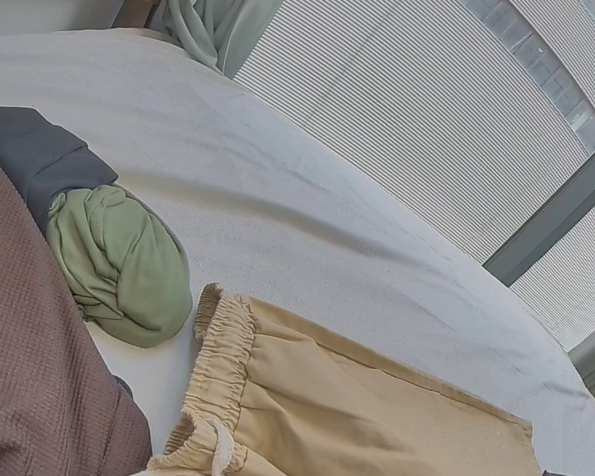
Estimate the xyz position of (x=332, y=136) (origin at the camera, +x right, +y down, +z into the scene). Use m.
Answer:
(0.115, -0.363, 1.193)

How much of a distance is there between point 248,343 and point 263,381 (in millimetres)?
28

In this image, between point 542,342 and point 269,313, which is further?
point 542,342

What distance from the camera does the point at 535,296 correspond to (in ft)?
4.131

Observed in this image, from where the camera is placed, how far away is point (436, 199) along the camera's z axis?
1259mm

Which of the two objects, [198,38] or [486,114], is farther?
[486,114]

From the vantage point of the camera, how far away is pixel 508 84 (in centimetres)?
102.5

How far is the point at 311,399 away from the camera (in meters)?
0.169

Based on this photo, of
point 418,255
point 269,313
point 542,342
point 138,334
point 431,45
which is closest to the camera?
point 138,334

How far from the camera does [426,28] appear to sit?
0.998m

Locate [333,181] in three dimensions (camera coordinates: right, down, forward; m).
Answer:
(0.081, -0.134, 0.788)

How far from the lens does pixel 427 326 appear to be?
458 millimetres

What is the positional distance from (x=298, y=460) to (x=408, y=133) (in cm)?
119.5

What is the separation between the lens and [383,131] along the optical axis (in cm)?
116.8

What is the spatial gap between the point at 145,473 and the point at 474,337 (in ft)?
1.893

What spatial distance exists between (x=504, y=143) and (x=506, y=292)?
1.917 feet

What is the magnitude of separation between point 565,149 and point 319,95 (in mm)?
981

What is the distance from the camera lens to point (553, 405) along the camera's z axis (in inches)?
20.18

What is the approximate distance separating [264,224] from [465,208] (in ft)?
3.604

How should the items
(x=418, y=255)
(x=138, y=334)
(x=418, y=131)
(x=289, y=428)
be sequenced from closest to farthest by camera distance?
(x=289, y=428) → (x=138, y=334) → (x=418, y=255) → (x=418, y=131)

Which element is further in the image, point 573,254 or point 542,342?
point 573,254

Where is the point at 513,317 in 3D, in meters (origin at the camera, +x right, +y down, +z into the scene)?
(0.661, 0.225, 0.865)

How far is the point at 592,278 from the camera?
3.883ft
